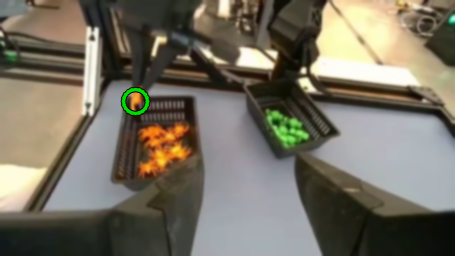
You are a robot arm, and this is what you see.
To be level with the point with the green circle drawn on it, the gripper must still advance 17.2 centimeters.
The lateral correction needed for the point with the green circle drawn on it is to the left.
